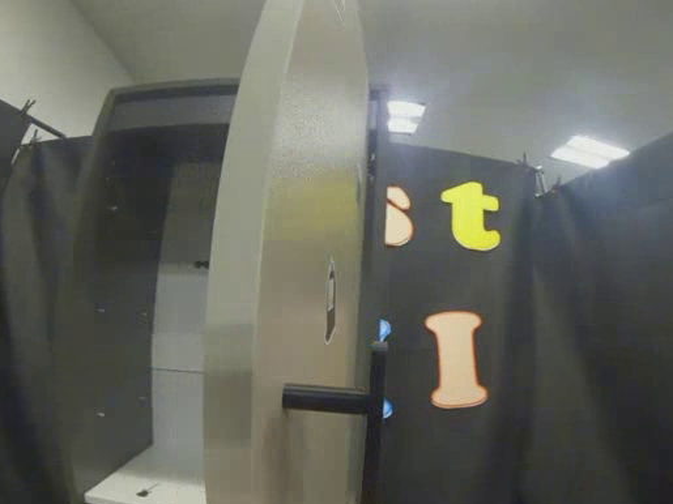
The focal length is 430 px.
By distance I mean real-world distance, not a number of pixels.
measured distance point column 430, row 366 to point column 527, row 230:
63.3 centimeters
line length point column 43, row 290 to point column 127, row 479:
77.6 centimeters
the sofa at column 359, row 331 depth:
Sofa not visible
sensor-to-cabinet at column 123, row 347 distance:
58.8 centimeters
